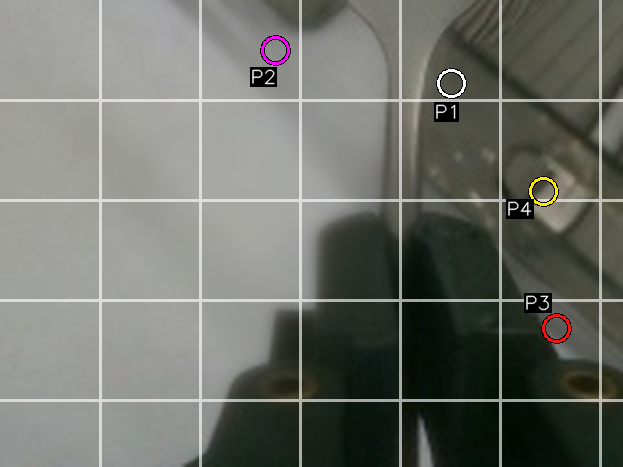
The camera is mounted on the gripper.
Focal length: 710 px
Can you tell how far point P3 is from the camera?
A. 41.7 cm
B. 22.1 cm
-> B. 22.1 cm
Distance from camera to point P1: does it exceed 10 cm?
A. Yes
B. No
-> A. Yes
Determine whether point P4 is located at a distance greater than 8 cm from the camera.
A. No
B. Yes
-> B. Yes
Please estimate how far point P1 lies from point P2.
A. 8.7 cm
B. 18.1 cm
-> A. 8.7 cm
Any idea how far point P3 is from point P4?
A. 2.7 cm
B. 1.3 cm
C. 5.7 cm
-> C. 5.7 cm
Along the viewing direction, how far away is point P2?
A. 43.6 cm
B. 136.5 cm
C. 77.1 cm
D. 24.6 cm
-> D. 24.6 cm
